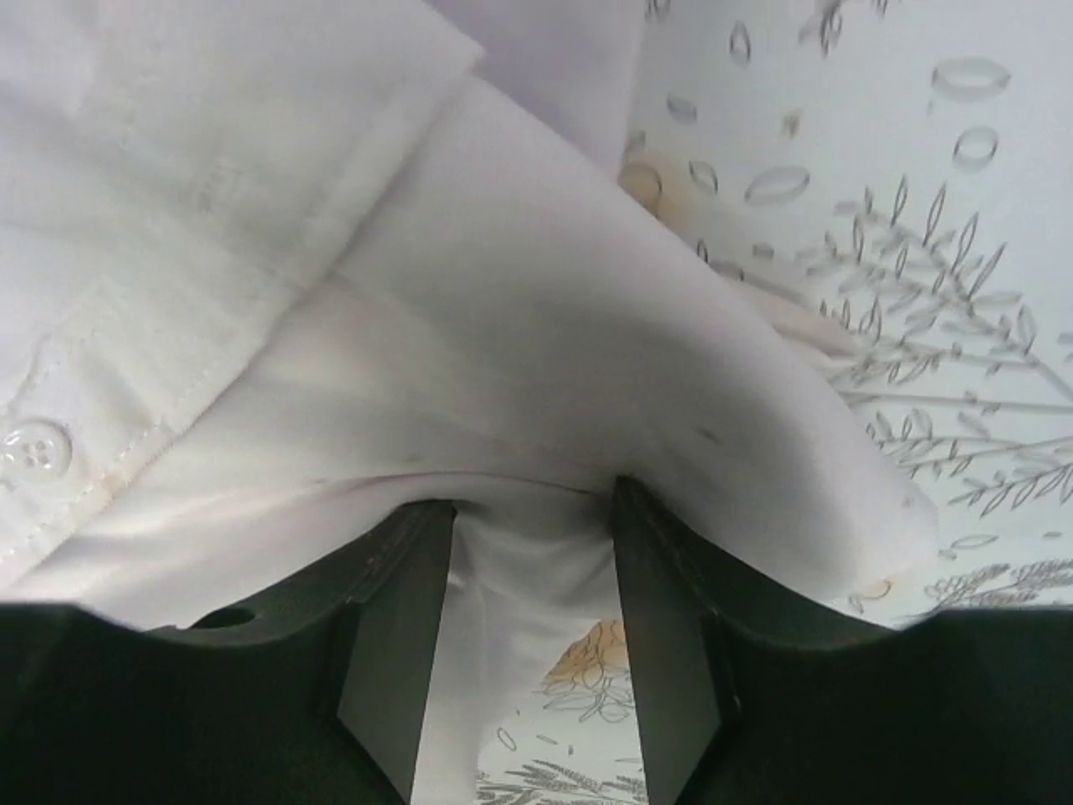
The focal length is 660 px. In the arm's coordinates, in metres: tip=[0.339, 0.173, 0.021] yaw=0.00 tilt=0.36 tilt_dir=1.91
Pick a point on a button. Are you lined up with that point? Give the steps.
Button: pixel (36, 453)
Spot straight below the gripper: (530, 494)
Gap right in the image ≈ -0.098 m
Gap up in the image ≈ 0.018 m
Image right, in the arm's axes = (cos(yaw), sin(yaw)) = (cos(0.00), sin(0.00)) = (1.000, 0.000)
Image up, in the arm's axes = (-sin(yaw), cos(yaw)) = (0.000, 1.000)
Move = gap right · image right + gap up · image up = -0.098 · (1.000, 0.000) + 0.018 · (0.000, 1.000) = (-0.098, 0.018) m
Goal = tip + move = (0.339, 0.173) + (-0.098, 0.018) = (0.241, 0.191) m
Length of the move = √((-0.098)² + 0.018²) = 0.100 m
Lined up (within 0.02 m)? 0.100 ≥ 0.02, so no
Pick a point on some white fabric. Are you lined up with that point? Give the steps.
White fabric: pixel (512, 342)
Spot straight below the gripper: (530, 494)
Gap right in the image ≈ -0.003 m
Gap up in the image ≈ 0.039 m
Image right, in the arm's axes = (cos(yaw), sin(yaw)) = (cos(0.00), sin(0.00)) = (1.000, 0.000)
Image up, in the arm's axes = (-sin(yaw), cos(yaw)) = (0.000, 1.000)
Move = gap right · image right + gap up · image up = -0.003 · (1.000, 0.000) + 0.039 · (0.000, 1.000) = (-0.003, 0.039) m
Goal = tip + move = (0.339, 0.173) + (-0.003, 0.039) = (0.336, 0.212) m
Length of the move = √((-0.003)² + 0.039²) = 0.039 m
Lined up (within 0.02 m)? 0.039 ≥ 0.02, so no
